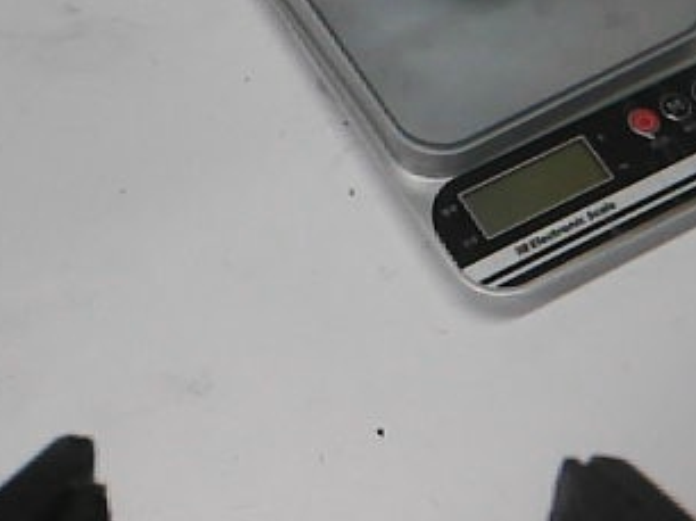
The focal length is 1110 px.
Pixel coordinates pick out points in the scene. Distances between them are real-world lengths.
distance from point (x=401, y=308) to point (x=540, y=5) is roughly 13 centimeters
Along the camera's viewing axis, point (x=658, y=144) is 41 centimeters out.
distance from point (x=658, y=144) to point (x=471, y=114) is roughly 7 centimeters
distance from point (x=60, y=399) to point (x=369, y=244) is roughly 12 centimeters
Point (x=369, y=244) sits 41 centimeters from the camera.
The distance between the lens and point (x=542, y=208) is 40 centimeters.
